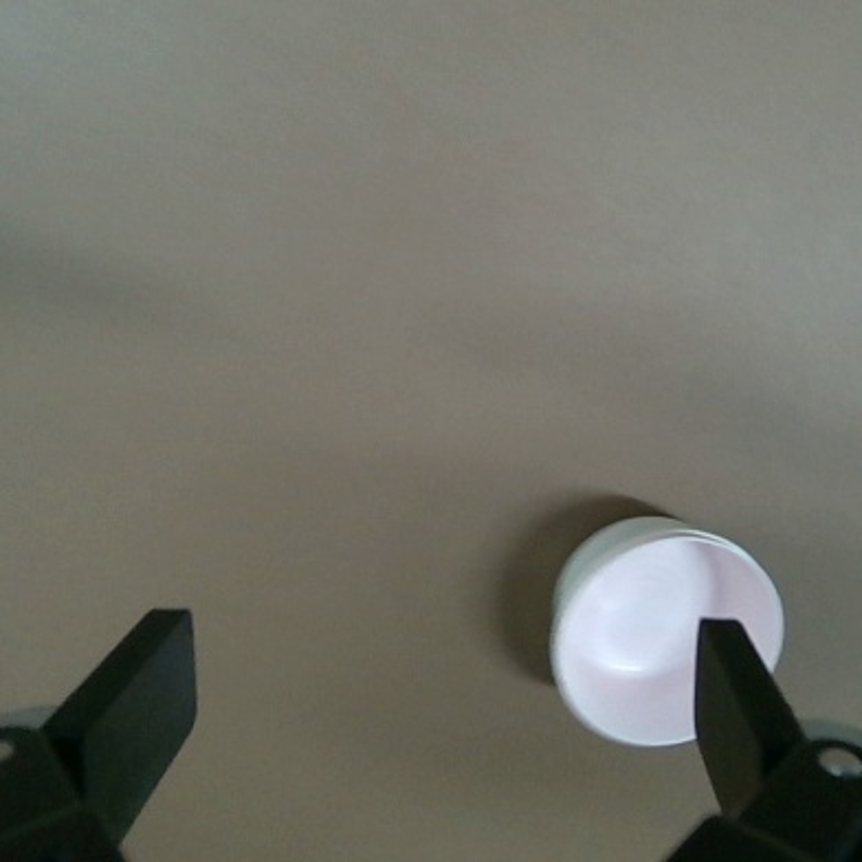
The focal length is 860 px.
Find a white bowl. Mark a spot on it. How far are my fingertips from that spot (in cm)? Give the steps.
Where the fingertips would meet: at (445, 665), depth ~ 16.4 cm
White bowl: at (636, 588), depth ~ 44.6 cm
Ahead = object depth - fingertip depth = 44.6 - 16.4 = 28.2 cm
Right of the fingertips ~ 8.2 cm
Down from the fingertips ~ 6.6 cm
Distance = sqrt(ahead**2 + right**2 + down**2) = sqrt(28.2**2 + 8.2**2 + 6.6**2) = 30.1 cm
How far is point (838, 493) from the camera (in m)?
0.484
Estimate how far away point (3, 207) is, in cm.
38.6
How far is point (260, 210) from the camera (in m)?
0.404
